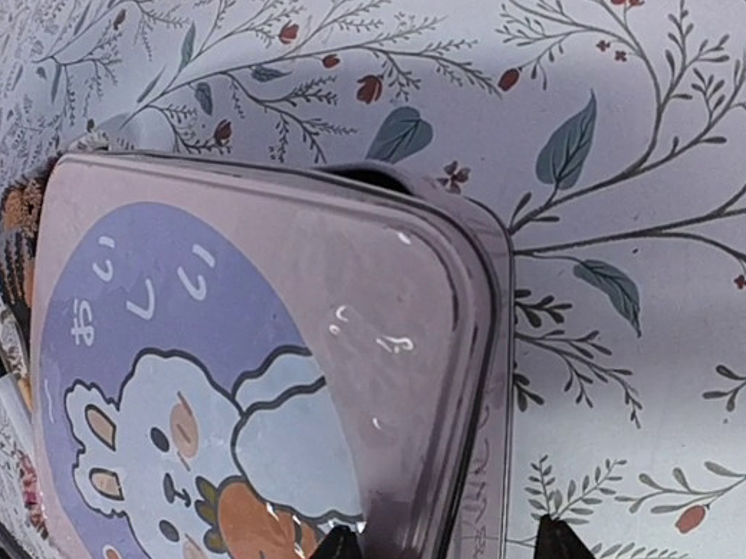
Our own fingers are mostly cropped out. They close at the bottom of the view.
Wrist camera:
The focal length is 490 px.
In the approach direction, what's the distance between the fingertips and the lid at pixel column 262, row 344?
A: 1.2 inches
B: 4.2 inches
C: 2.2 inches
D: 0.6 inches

A: 1.2 inches

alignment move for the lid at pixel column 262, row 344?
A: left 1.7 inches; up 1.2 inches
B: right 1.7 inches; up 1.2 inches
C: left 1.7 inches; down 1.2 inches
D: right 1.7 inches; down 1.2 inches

A: left 1.7 inches; up 1.2 inches

